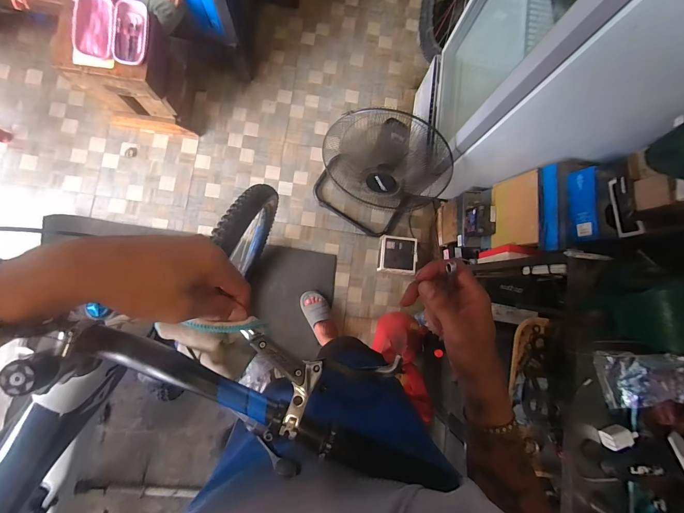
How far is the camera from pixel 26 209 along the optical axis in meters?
1.413

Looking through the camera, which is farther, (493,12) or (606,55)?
(493,12)

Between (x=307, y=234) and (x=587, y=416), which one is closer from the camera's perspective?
(x=587, y=416)

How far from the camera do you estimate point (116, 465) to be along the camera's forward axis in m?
1.307

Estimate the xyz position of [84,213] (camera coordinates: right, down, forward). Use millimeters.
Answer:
(-1183, -198, 1424)

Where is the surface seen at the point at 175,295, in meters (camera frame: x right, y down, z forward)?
(-0.126, 0.030, 0.234)

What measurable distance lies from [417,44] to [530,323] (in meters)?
1.534

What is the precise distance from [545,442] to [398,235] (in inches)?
40.38

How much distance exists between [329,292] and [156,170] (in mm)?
1010

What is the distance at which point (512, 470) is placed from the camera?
341mm

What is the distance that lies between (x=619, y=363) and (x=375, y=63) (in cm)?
159.6

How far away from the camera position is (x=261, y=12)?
5.082ft

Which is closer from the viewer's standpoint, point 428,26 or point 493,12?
point 493,12

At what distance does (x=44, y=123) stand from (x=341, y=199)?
145.2 cm

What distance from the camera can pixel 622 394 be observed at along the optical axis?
64.6cm

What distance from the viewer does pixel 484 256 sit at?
1.242 meters

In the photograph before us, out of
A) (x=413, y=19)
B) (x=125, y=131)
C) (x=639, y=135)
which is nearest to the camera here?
(x=639, y=135)

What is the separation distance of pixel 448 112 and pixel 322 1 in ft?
3.194

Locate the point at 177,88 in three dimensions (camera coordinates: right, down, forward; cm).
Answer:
(-71.3, -72.7, 134.5)

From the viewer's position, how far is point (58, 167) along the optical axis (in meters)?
1.447

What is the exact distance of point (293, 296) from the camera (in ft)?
4.780

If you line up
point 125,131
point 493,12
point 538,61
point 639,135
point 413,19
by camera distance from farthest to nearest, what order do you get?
point 413,19 > point 125,131 > point 493,12 > point 639,135 > point 538,61

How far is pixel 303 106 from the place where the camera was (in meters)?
1.560
